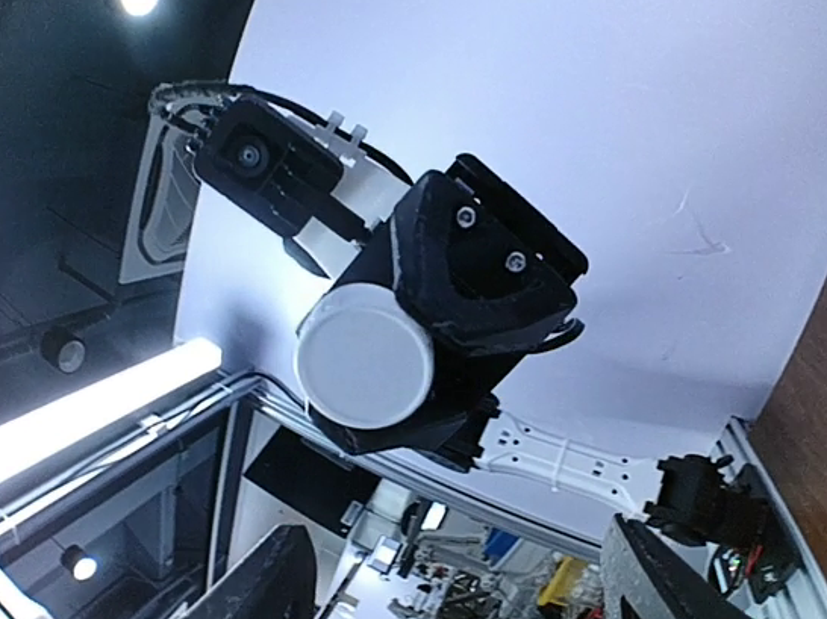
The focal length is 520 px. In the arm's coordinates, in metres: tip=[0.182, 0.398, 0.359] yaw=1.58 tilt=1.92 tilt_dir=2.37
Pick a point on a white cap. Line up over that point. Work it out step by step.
White cap: pixel (362, 357)
Going straight down, the gripper lands at: (611, 614)
Offset right in the picture ~ 0.026 m (measured in the arm's xy plane; from this camera angle, the point appears left of the landing spot)
Offset up in the picture ~ -0.007 m (measured in the arm's xy plane; from this camera angle, the point appears above the landing spot)
Picture right, in the arm's axes = (cos(yaw), sin(yaw)) = (cos(1.58), sin(1.58)) = (-0.009, 1.000)
Picture up, in the arm's axes = (-sin(yaw), cos(yaw)) = (-1.000, -0.009)
Move = offset right * picture right + offset up * picture up = 0.026 * (-0.009, 1.000) + (-0.007) * (-1.000, -0.009) = (0.007, 0.026) m
Target = tip + move = (0.182, 0.398) + (0.007, 0.026) = (0.189, 0.424) m
Distance to move = sqrt(0.007**2 + 0.026**2) = 0.027 m
Lined up before the move (within 0.02 m)? 0.027 >= 0.02, so no
